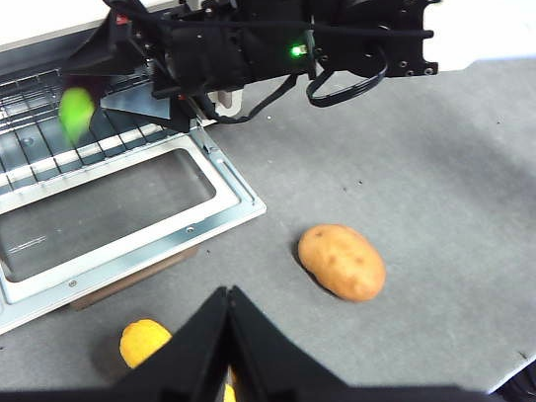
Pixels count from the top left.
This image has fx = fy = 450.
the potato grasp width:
6.2 centimetres
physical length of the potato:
9.2 centimetres
